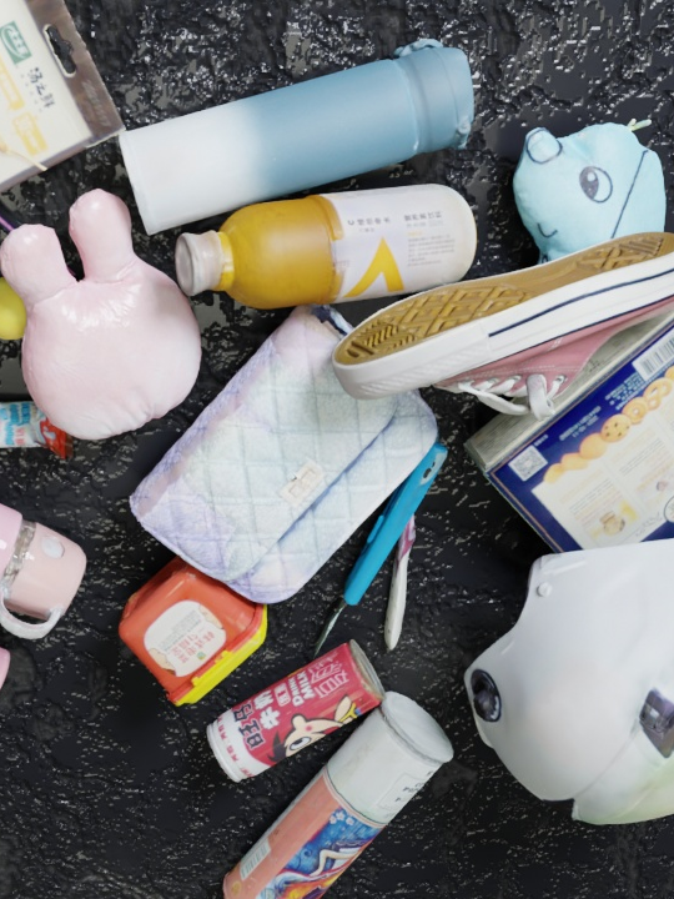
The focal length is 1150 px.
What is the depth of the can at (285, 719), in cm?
88.1
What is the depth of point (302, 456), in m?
0.747
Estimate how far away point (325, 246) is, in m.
0.681
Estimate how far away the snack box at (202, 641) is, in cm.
82.4
